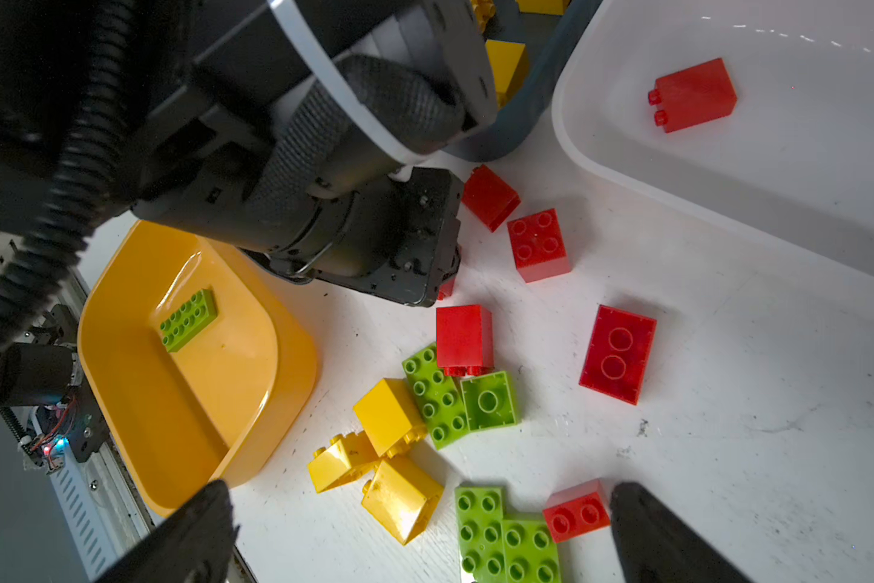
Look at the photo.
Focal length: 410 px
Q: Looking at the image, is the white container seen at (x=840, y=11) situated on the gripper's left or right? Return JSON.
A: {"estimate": "right"}
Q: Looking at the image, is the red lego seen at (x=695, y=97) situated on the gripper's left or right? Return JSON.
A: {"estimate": "right"}
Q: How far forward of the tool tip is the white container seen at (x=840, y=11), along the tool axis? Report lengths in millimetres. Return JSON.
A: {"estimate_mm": 224}
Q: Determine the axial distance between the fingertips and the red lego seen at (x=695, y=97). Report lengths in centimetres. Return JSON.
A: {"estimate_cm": 22.4}
